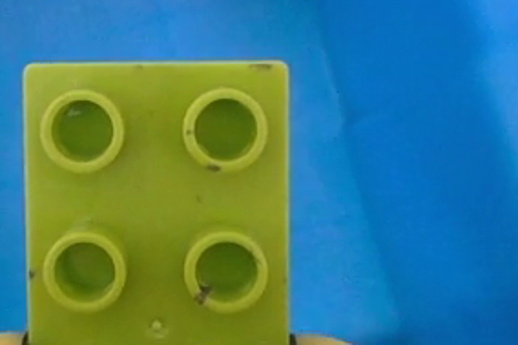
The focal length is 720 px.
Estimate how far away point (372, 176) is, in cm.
18.0
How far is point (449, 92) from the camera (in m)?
0.110
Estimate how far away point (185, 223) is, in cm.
8.1
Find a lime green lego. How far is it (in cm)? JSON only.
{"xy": [154, 161], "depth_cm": 8.1}
